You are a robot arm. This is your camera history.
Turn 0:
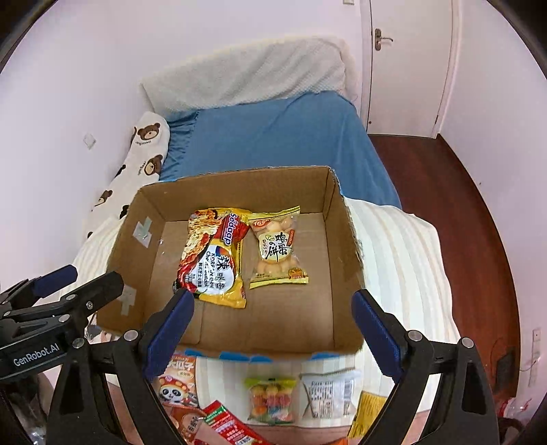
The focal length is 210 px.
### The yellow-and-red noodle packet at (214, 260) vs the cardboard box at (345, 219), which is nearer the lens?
cardboard box

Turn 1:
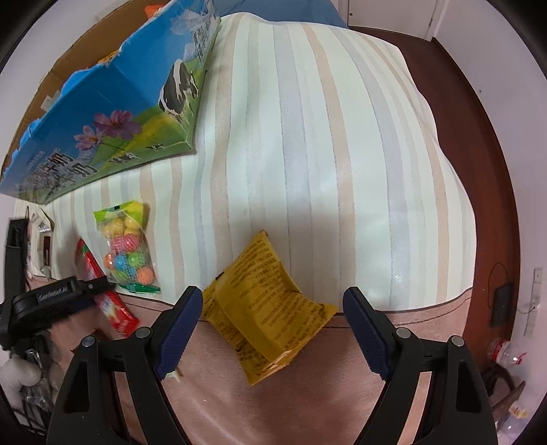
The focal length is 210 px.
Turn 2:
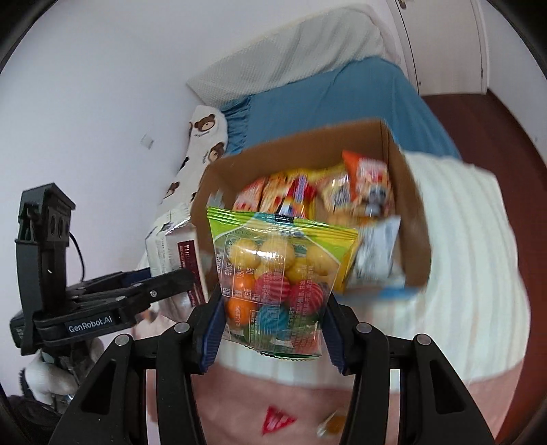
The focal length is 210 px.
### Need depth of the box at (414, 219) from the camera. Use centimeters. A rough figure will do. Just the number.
22

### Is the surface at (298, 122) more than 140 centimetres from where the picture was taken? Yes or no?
no

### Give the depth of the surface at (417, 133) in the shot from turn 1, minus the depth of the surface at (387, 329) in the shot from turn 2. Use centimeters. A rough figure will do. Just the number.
-12

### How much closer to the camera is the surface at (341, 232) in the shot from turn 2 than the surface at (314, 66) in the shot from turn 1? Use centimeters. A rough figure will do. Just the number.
4

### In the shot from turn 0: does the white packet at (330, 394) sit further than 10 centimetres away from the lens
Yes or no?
yes

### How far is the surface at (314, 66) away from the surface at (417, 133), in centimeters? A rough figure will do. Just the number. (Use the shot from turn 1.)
10

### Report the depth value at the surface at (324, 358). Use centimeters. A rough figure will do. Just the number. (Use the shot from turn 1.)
14

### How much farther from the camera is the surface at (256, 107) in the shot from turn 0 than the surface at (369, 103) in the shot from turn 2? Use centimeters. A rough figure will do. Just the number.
44

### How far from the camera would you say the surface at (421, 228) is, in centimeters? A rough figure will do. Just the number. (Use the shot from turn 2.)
19

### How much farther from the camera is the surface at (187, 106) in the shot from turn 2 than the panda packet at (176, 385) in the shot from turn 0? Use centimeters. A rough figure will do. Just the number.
114

